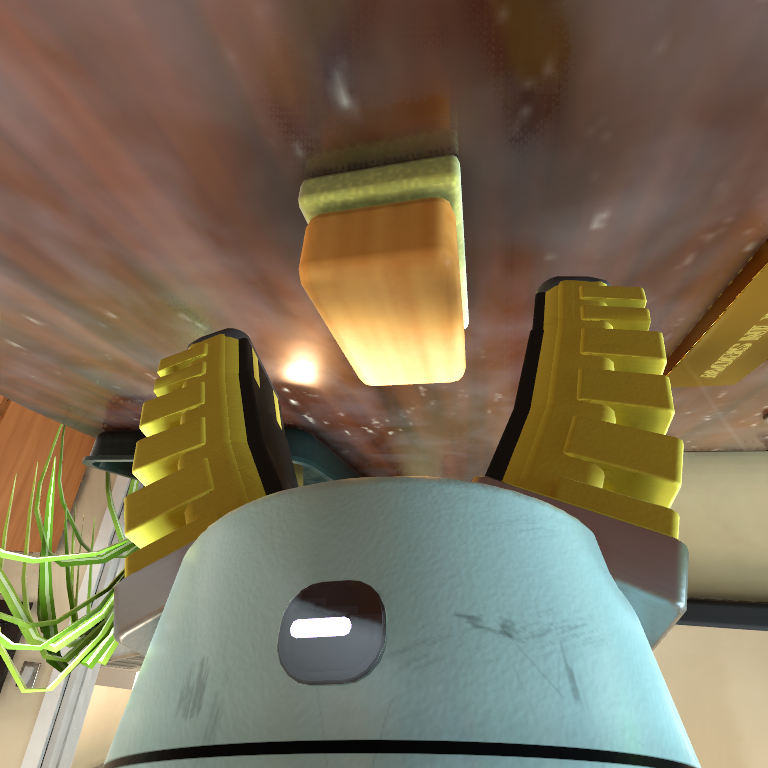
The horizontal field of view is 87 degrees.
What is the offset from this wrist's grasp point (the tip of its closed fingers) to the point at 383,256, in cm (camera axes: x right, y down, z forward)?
(-0.3, -2.8, -0.9)

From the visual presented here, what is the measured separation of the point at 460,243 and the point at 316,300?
0.05 meters

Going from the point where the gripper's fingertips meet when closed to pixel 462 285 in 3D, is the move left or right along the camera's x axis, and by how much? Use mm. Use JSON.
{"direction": "right", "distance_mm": 27}

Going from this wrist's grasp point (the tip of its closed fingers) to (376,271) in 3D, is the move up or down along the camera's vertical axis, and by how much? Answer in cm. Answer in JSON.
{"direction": "up", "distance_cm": 2.4}

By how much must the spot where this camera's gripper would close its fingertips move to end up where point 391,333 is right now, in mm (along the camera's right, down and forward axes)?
(0, -11, 17)

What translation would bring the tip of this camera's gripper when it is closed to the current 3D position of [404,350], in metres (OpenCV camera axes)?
(0.005, -0.006, 0.027)

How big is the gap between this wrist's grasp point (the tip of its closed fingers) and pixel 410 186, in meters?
0.05

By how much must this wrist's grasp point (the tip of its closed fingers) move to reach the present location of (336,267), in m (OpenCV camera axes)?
(-0.016, -0.026, -0.006)

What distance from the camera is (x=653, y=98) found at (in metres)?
0.10

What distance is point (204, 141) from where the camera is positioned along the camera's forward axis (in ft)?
0.39

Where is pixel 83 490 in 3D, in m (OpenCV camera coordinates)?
(-1.467, 0.520, 1.975)

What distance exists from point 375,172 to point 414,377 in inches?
2.99

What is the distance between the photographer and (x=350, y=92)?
0.10 meters

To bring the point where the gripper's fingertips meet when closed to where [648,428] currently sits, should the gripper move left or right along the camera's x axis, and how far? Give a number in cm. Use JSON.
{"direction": "right", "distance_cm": 4.4}

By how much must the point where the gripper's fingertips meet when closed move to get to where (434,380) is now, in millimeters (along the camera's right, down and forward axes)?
(18, 5, 48)

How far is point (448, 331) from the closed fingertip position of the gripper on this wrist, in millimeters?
26

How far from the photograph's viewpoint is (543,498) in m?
0.06

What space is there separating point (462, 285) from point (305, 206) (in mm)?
64

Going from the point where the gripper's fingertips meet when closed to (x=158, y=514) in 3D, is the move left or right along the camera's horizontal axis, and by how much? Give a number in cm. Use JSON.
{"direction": "left", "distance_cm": 4.2}

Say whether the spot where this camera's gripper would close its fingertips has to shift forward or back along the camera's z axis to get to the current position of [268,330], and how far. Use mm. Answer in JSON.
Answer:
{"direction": "forward", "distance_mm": 95}
